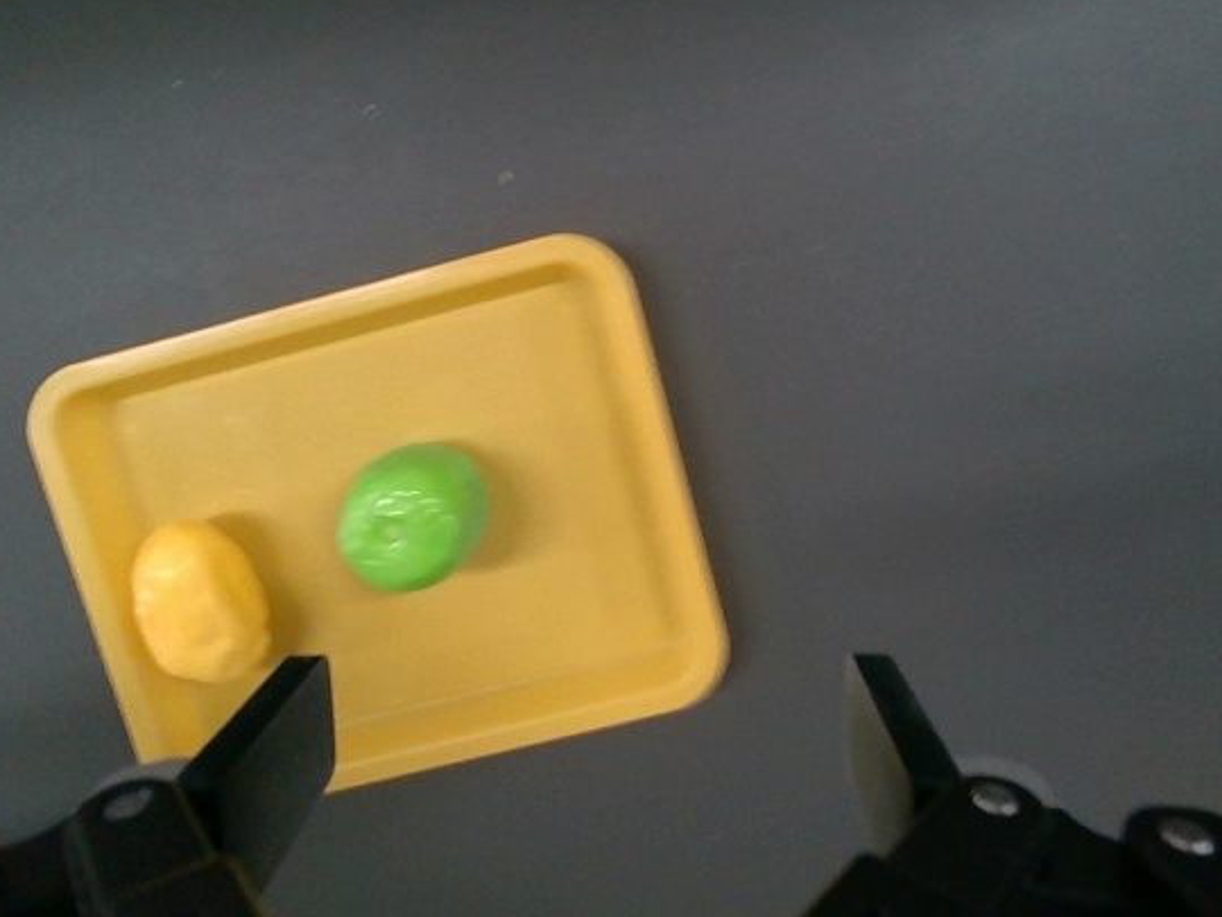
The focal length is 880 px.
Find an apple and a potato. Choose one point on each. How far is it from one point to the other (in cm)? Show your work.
Apple: at (415, 517), depth: about 41.5 cm
Potato: at (200, 603), depth: about 43.2 cm
Difference across the image: about 12.1 cm
Depth difference = 43.2 - 41.5 = 1.7 cm
Distance = sqrt(difference across the image^2 + depth difference^2) = sqrt(12.1^2 + 1.7^2) = 12.2 cm
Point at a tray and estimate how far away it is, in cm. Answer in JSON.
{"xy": [557, 388], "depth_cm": 47.4}
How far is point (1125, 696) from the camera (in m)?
0.499
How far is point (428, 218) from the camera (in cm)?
46.6
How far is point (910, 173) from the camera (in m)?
0.466
